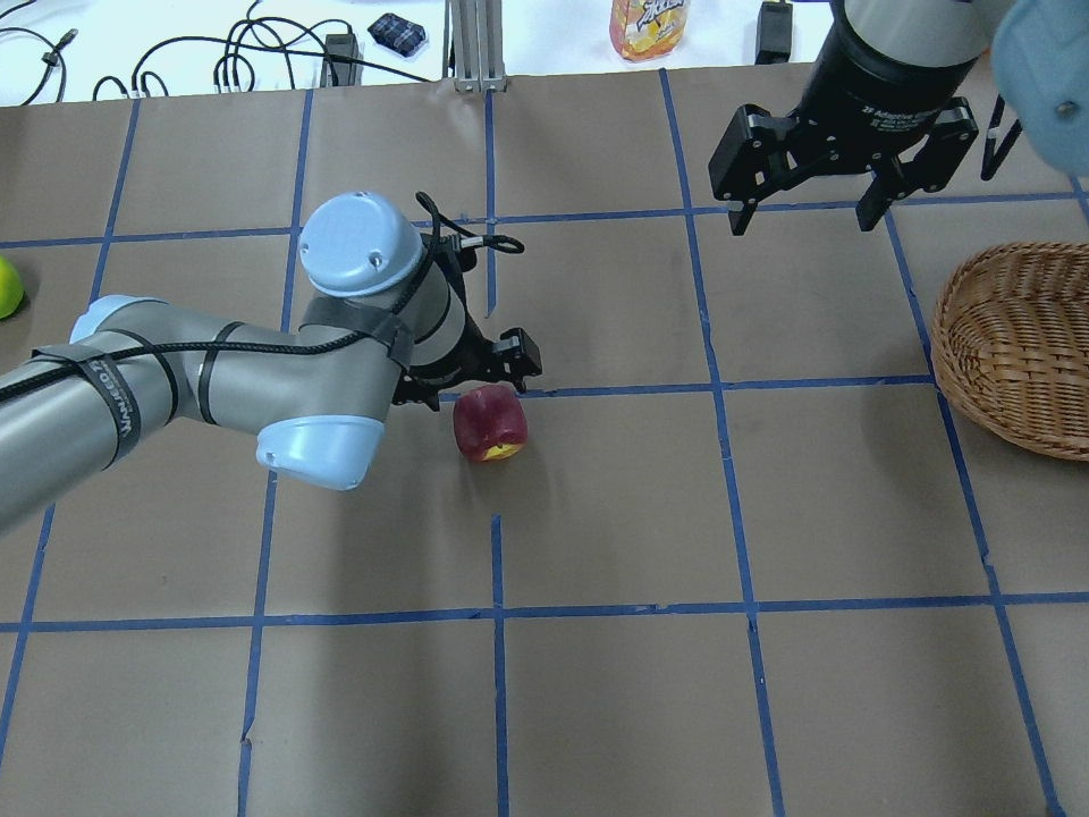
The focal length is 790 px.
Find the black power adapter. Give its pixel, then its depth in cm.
(775, 22), 114.2 cm
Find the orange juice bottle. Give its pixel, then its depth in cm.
(640, 30), 113.6 cm
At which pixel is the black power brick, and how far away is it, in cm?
(339, 44), 121.2 cm
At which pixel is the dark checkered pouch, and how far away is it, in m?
(405, 38), 1.204 m
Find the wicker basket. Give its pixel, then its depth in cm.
(1079, 348), 84.9 cm
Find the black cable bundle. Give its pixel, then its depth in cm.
(273, 41), 122.6 cm
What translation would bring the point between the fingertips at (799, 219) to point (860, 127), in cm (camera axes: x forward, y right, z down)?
-13.2, -2.0, -1.9
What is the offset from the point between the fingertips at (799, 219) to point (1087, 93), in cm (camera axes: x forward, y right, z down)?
-31.1, -3.3, 3.3
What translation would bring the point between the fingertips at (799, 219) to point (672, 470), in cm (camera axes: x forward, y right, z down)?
26.8, -2.5, 20.1
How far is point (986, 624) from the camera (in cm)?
75.9
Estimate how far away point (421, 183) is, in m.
1.012
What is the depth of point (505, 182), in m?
1.002
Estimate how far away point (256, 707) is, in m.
0.761
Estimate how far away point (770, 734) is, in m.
0.726
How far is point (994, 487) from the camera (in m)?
0.809
